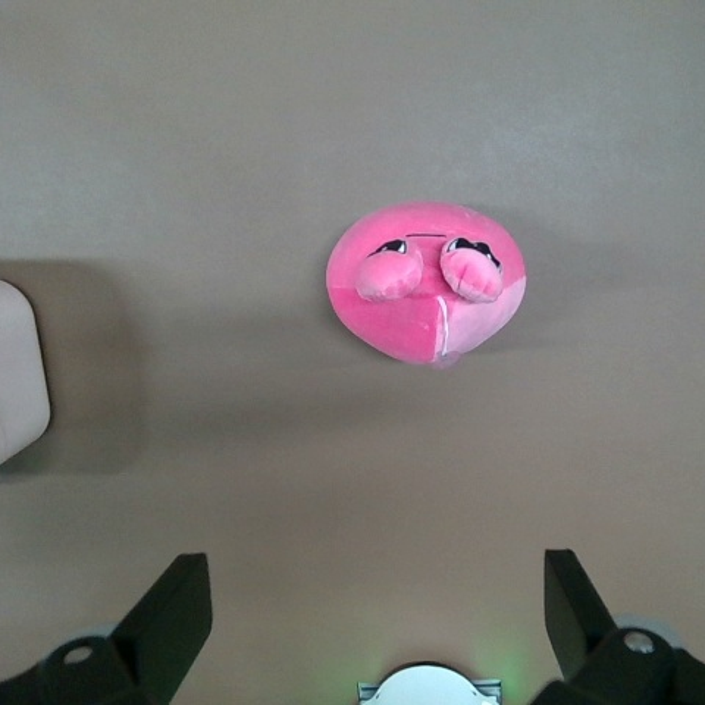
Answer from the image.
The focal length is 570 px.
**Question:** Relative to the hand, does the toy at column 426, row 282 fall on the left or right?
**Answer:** right

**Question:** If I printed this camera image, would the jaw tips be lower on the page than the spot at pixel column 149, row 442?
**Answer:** yes

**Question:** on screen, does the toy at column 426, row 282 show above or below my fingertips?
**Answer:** above

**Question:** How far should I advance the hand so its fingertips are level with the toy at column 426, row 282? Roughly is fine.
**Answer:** 31 centimeters

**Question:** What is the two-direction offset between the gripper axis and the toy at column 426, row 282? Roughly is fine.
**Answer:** 2 centimeters to the right, 8 centimeters up

